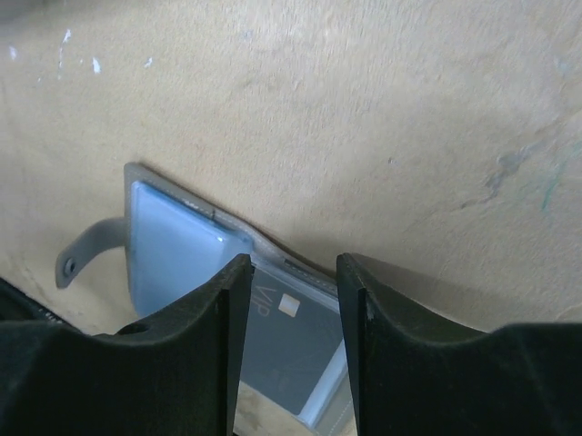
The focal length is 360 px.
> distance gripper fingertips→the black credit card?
About 42 mm from the black credit card.
